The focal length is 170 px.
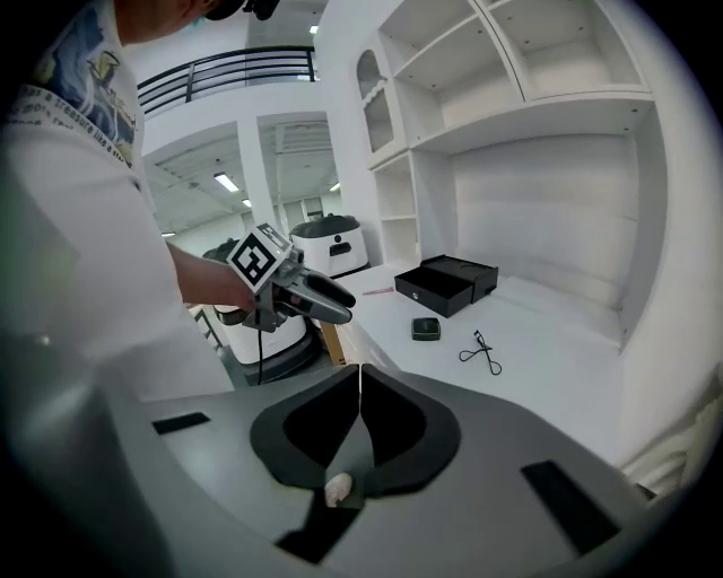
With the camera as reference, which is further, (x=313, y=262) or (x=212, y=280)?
(x=313, y=262)

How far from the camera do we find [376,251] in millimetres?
1344

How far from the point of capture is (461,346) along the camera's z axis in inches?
12.75

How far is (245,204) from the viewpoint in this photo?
11.842 ft

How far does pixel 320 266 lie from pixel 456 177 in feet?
3.091

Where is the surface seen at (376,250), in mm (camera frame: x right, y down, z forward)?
(104, -286, 1338)

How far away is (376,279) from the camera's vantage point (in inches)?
29.42

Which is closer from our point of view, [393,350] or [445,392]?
[445,392]

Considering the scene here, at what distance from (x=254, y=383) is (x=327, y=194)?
4257 millimetres

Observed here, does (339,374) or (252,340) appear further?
(252,340)

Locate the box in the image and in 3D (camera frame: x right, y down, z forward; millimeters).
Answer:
[446,282], at (273, -11, 530)

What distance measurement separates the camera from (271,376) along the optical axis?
45.01 inches

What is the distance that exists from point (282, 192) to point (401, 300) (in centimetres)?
440.5

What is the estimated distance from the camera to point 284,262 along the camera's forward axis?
0.746 feet

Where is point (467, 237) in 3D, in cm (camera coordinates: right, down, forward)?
(45.9, -21.6, 68.0)

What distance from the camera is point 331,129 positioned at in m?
1.426

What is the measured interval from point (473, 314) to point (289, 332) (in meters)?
1.182

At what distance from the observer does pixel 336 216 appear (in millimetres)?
1170
